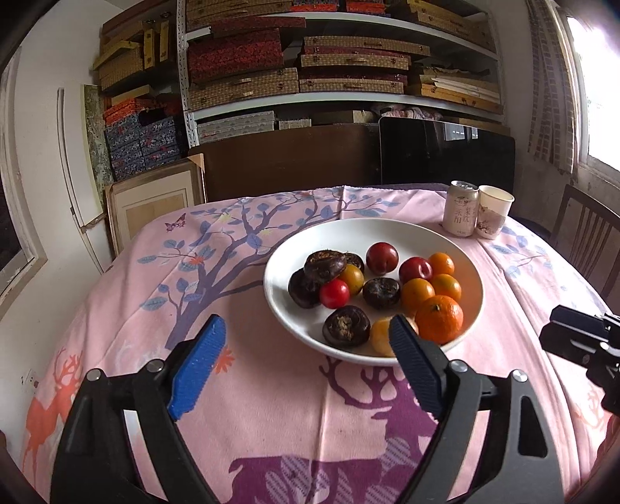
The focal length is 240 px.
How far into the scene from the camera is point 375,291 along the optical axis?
230 mm

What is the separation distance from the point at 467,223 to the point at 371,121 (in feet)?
3.335

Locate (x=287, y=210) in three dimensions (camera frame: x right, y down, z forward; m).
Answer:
(-0.039, -0.092, 0.487)

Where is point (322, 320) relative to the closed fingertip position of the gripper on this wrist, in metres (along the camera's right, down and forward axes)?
(0.016, 0.031, 0.104)

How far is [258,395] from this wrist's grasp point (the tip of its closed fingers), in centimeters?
10.4

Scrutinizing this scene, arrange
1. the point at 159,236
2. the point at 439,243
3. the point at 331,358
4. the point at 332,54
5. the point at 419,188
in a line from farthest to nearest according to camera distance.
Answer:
1. the point at 332,54
2. the point at 419,188
3. the point at 159,236
4. the point at 439,243
5. the point at 331,358

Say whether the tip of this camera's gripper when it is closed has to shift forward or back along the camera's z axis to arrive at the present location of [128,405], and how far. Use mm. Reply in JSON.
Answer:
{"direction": "back", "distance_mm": 76}

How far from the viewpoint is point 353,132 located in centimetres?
102.0

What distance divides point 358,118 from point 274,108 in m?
0.433

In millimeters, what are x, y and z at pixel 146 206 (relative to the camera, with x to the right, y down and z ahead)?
(-837, -255, 1028)

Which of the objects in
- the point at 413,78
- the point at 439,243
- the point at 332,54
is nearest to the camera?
the point at 439,243

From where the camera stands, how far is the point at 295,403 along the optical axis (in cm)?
16.8

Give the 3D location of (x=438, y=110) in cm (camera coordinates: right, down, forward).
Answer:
(77.9, -85.8, 106.4)

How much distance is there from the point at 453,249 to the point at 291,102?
102.1 centimetres

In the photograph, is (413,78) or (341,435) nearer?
(341,435)

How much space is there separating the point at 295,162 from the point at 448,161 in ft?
2.588

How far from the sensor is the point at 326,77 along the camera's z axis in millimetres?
913

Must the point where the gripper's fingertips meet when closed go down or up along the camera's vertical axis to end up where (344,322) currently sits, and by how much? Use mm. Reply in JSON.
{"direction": "down", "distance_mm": 25}

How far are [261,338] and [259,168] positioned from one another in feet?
3.293

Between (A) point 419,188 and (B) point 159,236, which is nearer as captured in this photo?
(B) point 159,236

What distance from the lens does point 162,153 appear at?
105.6cm

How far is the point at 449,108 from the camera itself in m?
0.972

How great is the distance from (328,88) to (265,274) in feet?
3.487

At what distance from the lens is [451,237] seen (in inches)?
14.31

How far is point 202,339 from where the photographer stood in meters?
0.091

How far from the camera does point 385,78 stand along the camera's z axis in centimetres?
94.3

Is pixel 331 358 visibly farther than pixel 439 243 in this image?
No
